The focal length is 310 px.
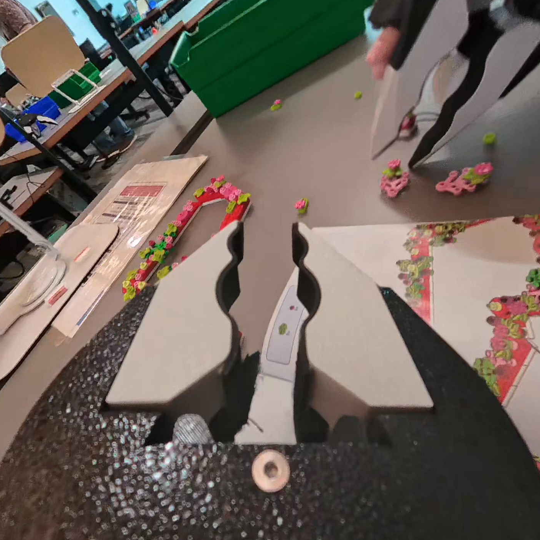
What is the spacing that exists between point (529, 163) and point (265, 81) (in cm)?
39.8

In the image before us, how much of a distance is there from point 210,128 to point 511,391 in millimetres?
504

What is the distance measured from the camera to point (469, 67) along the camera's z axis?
19.3cm

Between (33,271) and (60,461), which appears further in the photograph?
(33,271)

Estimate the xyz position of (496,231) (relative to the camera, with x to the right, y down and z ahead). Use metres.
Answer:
(0.134, -0.024, 0.183)

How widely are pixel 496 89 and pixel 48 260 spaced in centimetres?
55.7

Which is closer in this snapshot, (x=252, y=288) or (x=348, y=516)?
(x=348, y=516)

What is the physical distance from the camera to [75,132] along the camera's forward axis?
1498 mm

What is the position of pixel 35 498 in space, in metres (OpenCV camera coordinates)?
(-0.038, 0.036, 0.051)

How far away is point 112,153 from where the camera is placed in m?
3.647

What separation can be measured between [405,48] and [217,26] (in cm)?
54.8

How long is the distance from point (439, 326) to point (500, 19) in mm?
179

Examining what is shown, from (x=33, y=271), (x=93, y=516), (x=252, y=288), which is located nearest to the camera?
(x=93, y=516)

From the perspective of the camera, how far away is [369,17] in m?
0.186

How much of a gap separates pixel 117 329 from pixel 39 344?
1.157 feet

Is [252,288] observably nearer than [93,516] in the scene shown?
No

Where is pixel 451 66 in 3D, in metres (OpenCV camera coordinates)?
(0.128, -0.146, 0.214)

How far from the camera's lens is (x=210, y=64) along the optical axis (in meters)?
0.442

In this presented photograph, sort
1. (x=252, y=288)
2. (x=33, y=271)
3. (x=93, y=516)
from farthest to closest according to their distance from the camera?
1. (x=33, y=271)
2. (x=252, y=288)
3. (x=93, y=516)

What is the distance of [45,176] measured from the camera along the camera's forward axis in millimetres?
1426

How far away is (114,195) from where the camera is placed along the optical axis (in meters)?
0.513

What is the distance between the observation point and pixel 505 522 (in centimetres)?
5.0

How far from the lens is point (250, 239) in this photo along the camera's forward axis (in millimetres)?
286
